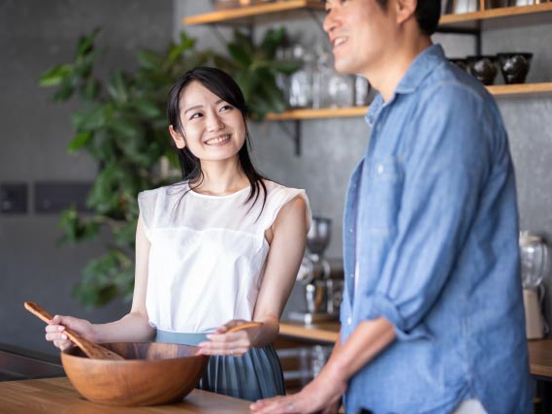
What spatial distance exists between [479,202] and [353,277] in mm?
301

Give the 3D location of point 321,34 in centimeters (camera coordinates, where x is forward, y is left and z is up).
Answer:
(449, -20, 77)

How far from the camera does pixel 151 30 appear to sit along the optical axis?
5403mm

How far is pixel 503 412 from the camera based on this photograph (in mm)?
1687

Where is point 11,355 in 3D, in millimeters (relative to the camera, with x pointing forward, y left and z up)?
(2465, 646, -362)

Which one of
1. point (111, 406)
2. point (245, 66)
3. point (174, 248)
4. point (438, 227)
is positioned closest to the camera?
point (438, 227)

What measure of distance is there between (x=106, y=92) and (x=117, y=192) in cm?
71

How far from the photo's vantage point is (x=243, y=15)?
14.6 feet

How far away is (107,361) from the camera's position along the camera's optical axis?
1856 mm

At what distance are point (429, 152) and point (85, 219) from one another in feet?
11.5

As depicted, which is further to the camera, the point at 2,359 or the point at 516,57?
the point at 516,57

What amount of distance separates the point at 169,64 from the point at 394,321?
10.9 ft

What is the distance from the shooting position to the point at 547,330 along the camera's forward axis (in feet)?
11.8

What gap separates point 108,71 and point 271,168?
1130 millimetres

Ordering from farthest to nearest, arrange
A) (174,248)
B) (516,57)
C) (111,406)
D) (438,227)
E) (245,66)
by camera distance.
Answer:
1. (245,66)
2. (516,57)
3. (174,248)
4. (111,406)
5. (438,227)

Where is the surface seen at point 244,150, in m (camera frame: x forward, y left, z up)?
(2.44, 0.08, 0.14)

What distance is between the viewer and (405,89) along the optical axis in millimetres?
1716

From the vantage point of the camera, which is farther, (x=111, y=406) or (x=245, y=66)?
(x=245, y=66)

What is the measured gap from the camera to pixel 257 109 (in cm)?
437

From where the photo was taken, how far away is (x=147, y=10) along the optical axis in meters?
5.38

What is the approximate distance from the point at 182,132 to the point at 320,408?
0.93 metres

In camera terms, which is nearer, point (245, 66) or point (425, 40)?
point (425, 40)

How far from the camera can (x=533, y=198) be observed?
369cm
